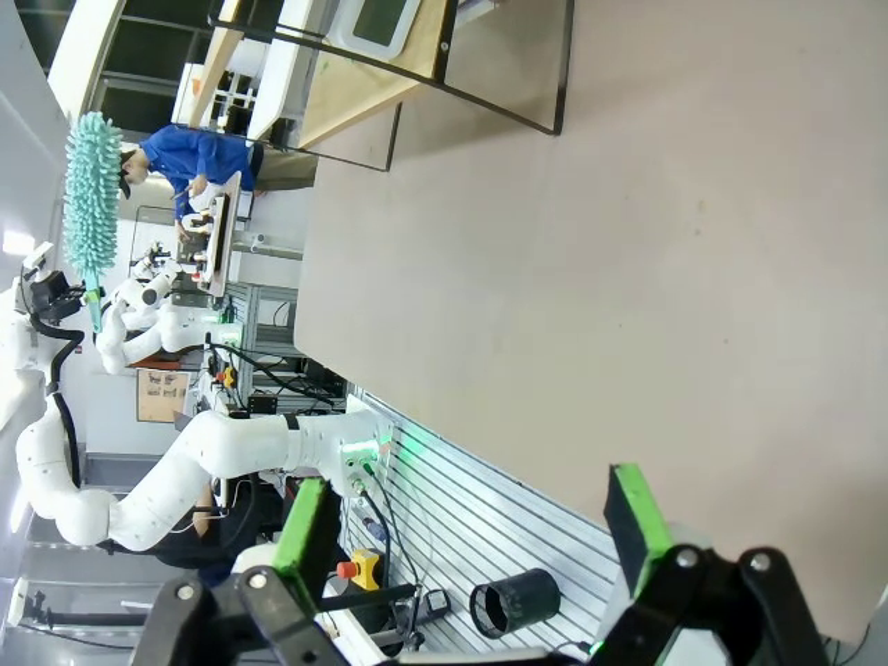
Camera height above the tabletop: 36 centimeters
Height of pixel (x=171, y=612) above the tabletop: 36 centimeters
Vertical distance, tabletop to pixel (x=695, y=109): 0 centimeters
